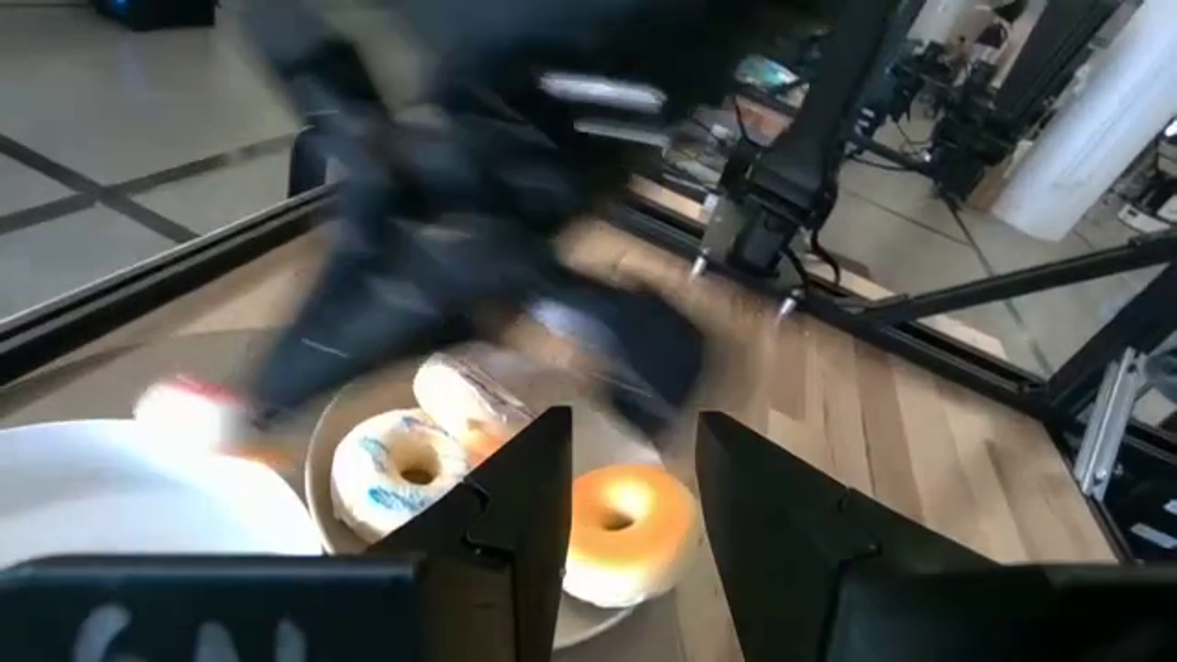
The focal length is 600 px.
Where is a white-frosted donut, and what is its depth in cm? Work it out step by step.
Position in the image: (398, 466)
Endpoints: (334, 509), (440, 430)
Size in pixels = sqrt((440 - 334)**2 + (509 - 430)**2) = 132 px
True size ~ 6.4 cm
Distance = focal length * true size / size in pixels = 600 * 6.4 / 132 = 29.1 cm
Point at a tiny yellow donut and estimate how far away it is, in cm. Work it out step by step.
Position in the image: (635, 539)
Endpoints: (633, 466), (633, 604)
Size in pixels = 604 - 466 = 138 px
True size ~ 7.2 cm
Distance = focal length * true size / size in pixels = 600 * 7.2 / 138 = 31.3 cm
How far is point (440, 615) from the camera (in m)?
0.036
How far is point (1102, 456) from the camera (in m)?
0.592
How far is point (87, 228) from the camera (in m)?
1.771
